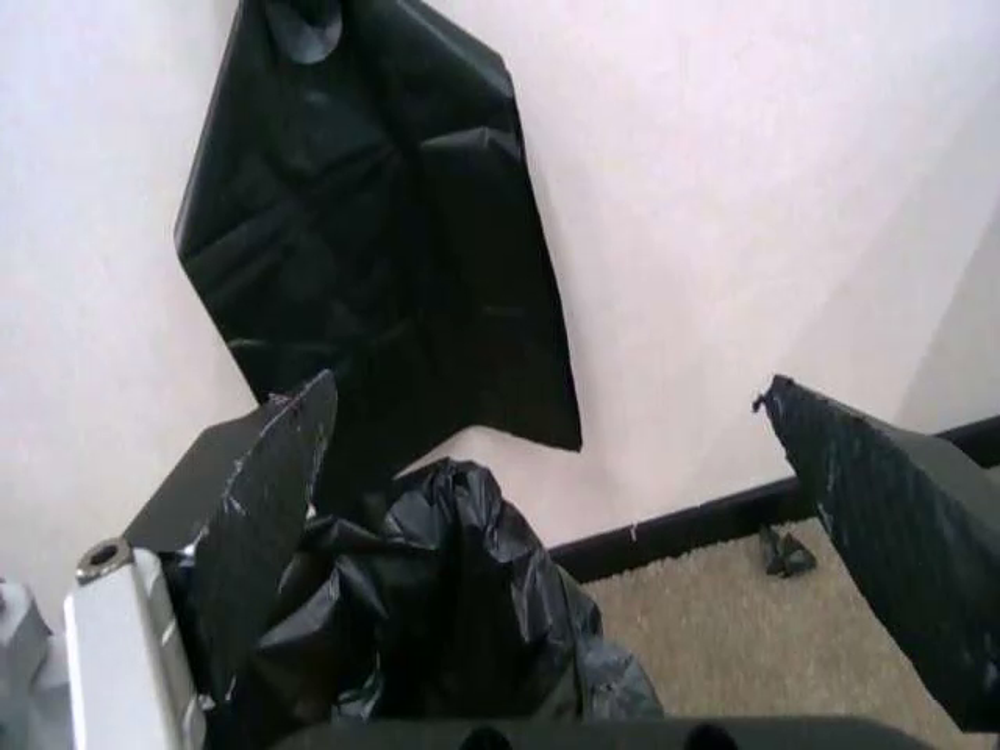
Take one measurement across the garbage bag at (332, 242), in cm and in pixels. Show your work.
Real size: about 27.3 cm
Edge pixels: (189, 274), (533, 198)
Size in pixels = sqrt((533 - 189)^2 + (274 - 198)^2) = 352 px
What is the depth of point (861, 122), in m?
0.407
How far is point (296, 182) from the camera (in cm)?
40.5
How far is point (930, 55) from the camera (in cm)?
38.8
